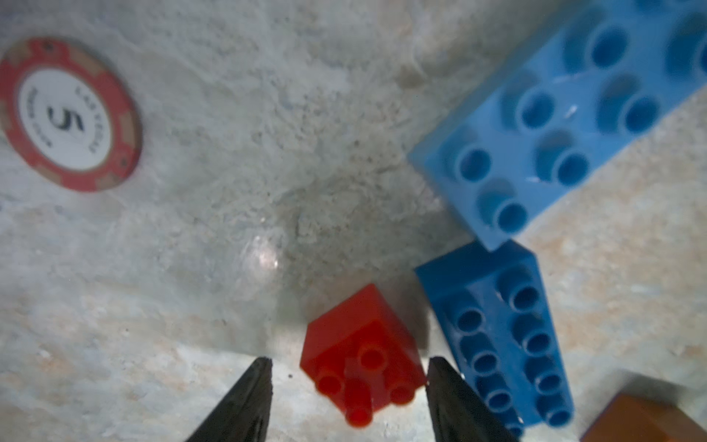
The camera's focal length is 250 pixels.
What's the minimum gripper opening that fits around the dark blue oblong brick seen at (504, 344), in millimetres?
31 millimetres
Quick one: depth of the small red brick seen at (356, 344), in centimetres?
7.7 centimetres
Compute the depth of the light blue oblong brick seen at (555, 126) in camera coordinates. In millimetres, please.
58 millimetres
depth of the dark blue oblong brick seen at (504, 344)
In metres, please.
0.079 metres
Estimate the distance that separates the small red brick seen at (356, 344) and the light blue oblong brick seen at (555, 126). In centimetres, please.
7.5 centimetres
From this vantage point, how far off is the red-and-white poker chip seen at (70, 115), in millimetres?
74 millimetres
